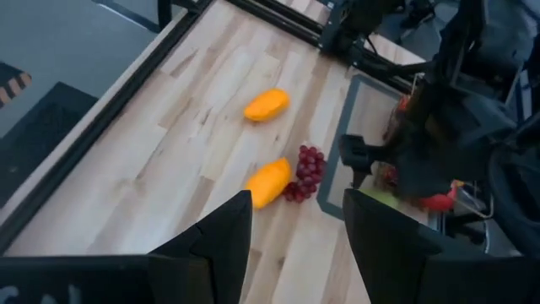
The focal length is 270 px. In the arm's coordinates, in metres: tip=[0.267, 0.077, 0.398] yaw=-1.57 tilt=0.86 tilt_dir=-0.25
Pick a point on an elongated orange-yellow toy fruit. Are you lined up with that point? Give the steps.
Elongated orange-yellow toy fruit: at (268, 181)
Where the gripper would land if lowered straight down: (210, 273)
Gap right in the image ≈ 0.085 m
Gap up in the image ≈ 0.155 m
Image right, in the arm's axes = (cos(yaw), sin(yaw)) = (cos(-1.57), sin(-1.57)) = (0.001, -1.000)
Image up, in the arm's axes = (-sin(yaw), cos(yaw)) = (1.000, 0.001)
Move = gap right × image right + gap up × image up = 0.085 × (0.001, -1.000) + 0.155 × (1.000, 0.001) = (0.155, -0.085) m
Goal = tip + move = (0.267, 0.077) + (0.155, -0.085) = (0.422, -0.008) m
Distance to move = √(0.155² + (-0.085)²) = 0.177 m
Lined up (within 0.02 m)? 0.177 ≥ 0.02, so no
